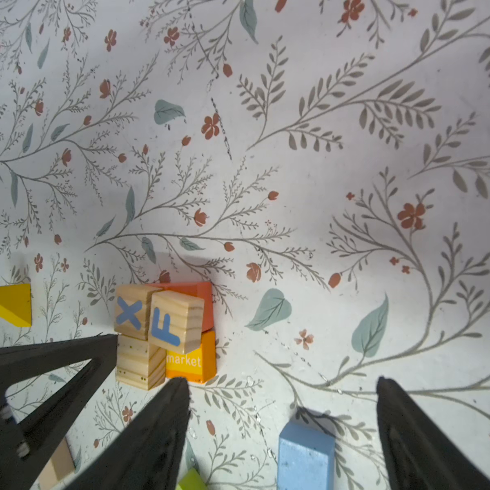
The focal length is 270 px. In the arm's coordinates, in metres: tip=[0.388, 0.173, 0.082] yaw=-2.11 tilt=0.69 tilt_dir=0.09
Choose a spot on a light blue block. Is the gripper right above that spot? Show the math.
Light blue block: pixel (305, 458)
Going straight down, the gripper lands at: (331, 342)
Error right in the image ≈ -0.012 m
Error up in the image ≈ -0.055 m
Image right, in the arm's axes = (cos(yaw), sin(yaw)) = (cos(-2.11), sin(-2.11)) = (-0.513, -0.858)
Image up, in the arm's axes = (-sin(yaw), cos(yaw)) = (0.858, -0.513)
Move = error right × image right + error up × image up = -0.012 × (-0.513, -0.858) + (-0.055) × (0.858, -0.513) = (-0.041, 0.039) m
Goal = tip + move = (0.388, 0.173) + (-0.041, 0.039) = (0.347, 0.212) m
Distance to move = √((-0.041)² + 0.039²) = 0.057 m
Lined up (within 0.02 m)? 0.057 ≥ 0.02, so no
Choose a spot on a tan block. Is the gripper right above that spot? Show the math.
Tan block: pixel (131, 315)
Going straight down, the gripper lands at: (331, 342)
Error right in the image ≈ -0.124 m
Error up in the image ≈ 0.011 m
Image right, in the arm's axes = (cos(yaw), sin(yaw)) = (cos(-2.11), sin(-2.11)) = (-0.513, -0.858)
Image up, in the arm's axes = (-sin(yaw), cos(yaw)) = (0.858, -0.513)
Move = error right × image right + error up × image up = -0.124 × (-0.513, -0.858) + 0.011 × (0.858, -0.513) = (0.073, 0.101) m
Goal = tip + move = (0.388, 0.173) + (0.073, 0.101) = (0.461, 0.274) m
Distance to move = √(0.073² + 0.101²) = 0.125 m
Lined up (within 0.02 m)? 0.125 ≥ 0.02, so no
